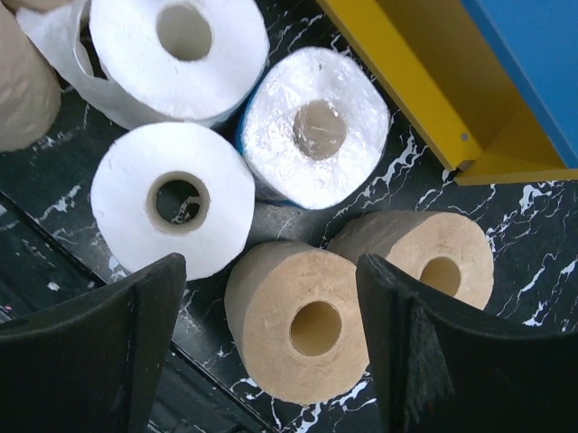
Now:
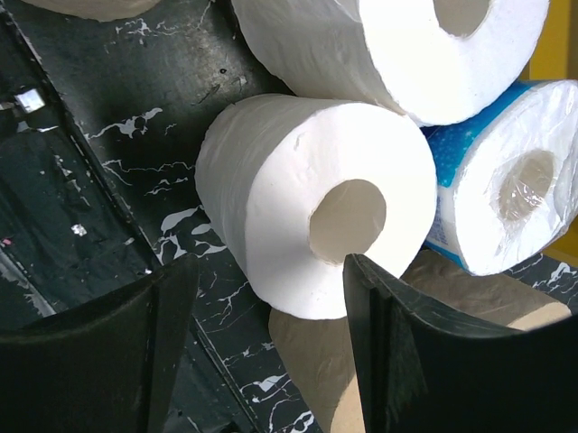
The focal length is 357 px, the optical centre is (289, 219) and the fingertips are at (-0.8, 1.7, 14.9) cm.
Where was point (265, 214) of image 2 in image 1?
[109, 214]
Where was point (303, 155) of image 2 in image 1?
[119, 170]
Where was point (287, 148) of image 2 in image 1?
[105, 170]
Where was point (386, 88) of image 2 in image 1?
[155, 110]
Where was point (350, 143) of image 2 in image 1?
[150, 151]
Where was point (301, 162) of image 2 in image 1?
[119, 175]
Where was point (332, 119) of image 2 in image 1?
[130, 142]
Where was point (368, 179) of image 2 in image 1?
[177, 169]
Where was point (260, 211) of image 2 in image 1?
[104, 214]
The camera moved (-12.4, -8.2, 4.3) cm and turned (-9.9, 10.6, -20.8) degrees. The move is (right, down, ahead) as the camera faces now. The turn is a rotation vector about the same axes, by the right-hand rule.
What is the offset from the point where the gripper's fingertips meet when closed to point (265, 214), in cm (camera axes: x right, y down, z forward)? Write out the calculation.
Match in image 1: (109, 214)
Lens distortion: small
Without the rotation = (109, 214) rotated by (9.9, -10.6, 20.8) degrees = (38, 60)
Shift in x = 38 - 265 = -227 px
Pixels from centre = 38 - 289 = -251 px
Depth = (focal length × move right - pixels from centre × move ahead) / shift = (357 × (-12.4) - (-251) × 4.3) / (-227) = (-4426.8 - (-1079.3)) / (-227) = -3347.5 / (-227) = 14.7 cm
Right of the camera = (x - centre x) × depth / focal length = (265 - 289) × 14.7 / 357 = -1.0 cm
Down from the camera = (y - centre y) × depth / focal length = (214 - 219) × 14.7 / 357 = -0.2 cm
Offset = (right, down, depth) - fingertips = (-1.0, -0.2, 14.7) - (-0.8, 1.7, 14.9) = (-0.2, -1.9, -0.2) cm
Would the fingertips close on that exact spot? maybe
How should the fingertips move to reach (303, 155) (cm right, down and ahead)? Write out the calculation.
Match in image 1: (119, 170)
Lens distortion: small
Without the rotation = (119, 170) rotated by (9.9, -10.6, 20.8) degrees = (64, 15)
Shift in x = 64 - 303 = -239 px
Pixels from centre = 64 - 289 = -225 px
Depth = (focal length × move right - pixels from centre × move ahead) / shift = (357 × (-12.4) - (-225) × 4.3) / (-239) = (-4426.8 - (-967.5)) / (-239) = -3459.3 / (-239) = 14.5 cm
Right of the camera = (x - centre x) × depth / focal length = (303 - 289) × 14.5 / 357 = 0.6 cm
Down from the camera = (y - centre y) × depth / focal length = (155 - 219) × 14.5 / 357 = -2.6 cm
Offset = (right, down, depth) - fingertips = (0.6, -2.6, 14.5) - (-0.8, 1.7, 14.9) = (1.4, -4.3, -0.4) cm
Would the fingertips close on that exact spot? no
